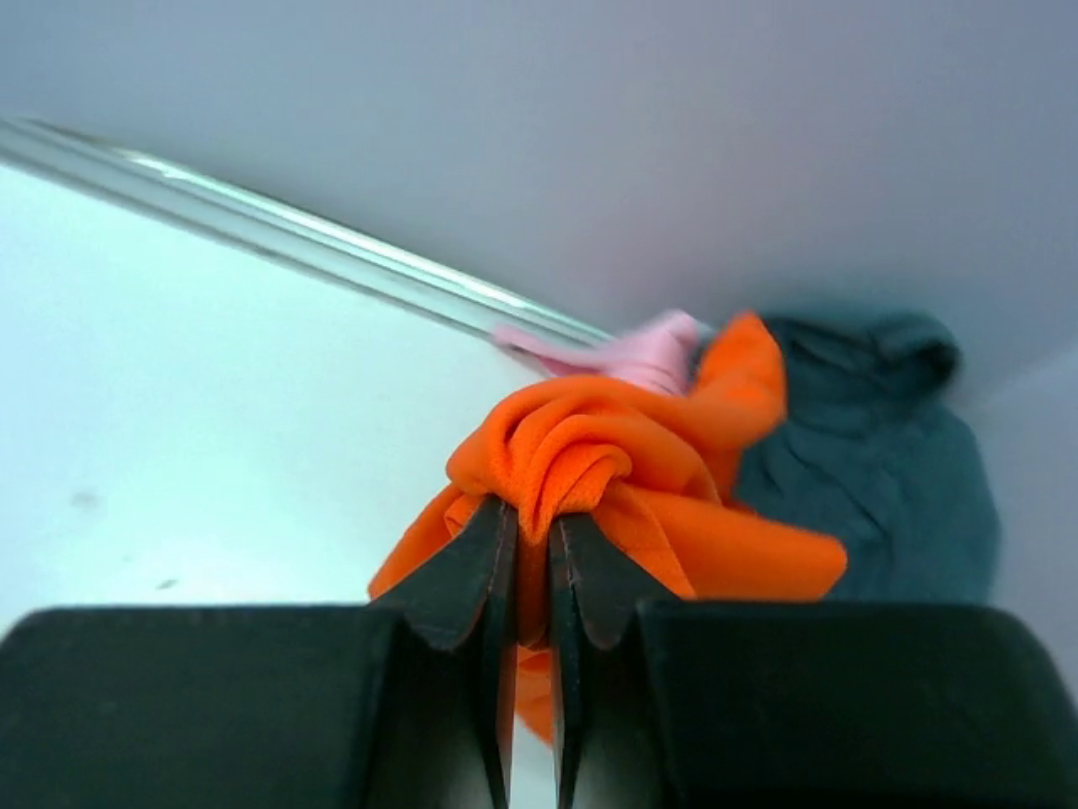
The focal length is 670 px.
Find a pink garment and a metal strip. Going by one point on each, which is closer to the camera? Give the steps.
Pink garment: at (649, 358), depth ≈ 52.5 cm
Metal strip: at (272, 228), depth ≈ 64.1 cm
Depths: 52.5 < 64.1
Closer to the camera: pink garment
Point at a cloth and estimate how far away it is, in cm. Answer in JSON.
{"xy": [873, 467], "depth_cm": 56.2}
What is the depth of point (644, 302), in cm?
58.9
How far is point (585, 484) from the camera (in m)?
0.125
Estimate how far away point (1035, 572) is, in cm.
44.3
